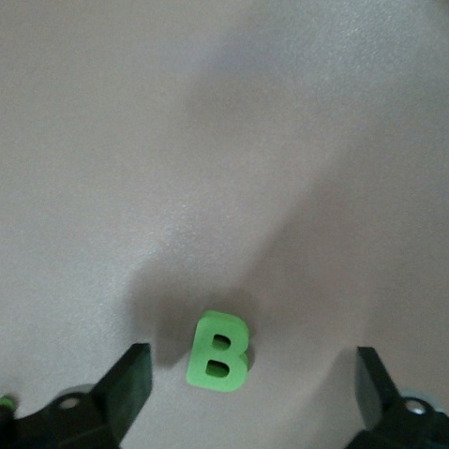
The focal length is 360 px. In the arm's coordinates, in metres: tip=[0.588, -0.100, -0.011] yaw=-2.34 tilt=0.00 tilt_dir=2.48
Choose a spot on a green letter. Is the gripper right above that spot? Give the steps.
Green letter: at (218, 366)
Where the gripper would land: (253, 365)
Error right in the image: about -0.014 m
Error up in the image: about 0.003 m
Image right, in the arm's axes = (cos(yaw), sin(yaw)) = (cos(-2.34), sin(-2.34)) = (-0.696, -0.718)
Image up, in the arm's axes = (-sin(yaw), cos(yaw)) = (0.718, -0.696)
Move = error right * image right + error up * image up = -0.014 * (-0.696, -0.718) + 0.003 * (0.718, -0.696) = (0.012, 0.008) m
Target = tip + move = (0.588, -0.100) + (0.012, 0.008) = (0.600, -0.092) m
Length of the move = sqrt(0.012^2 + 0.008^2) = 0.014 m
Lined up (within 0.02 m)? 0.014 < 0.02, so yes
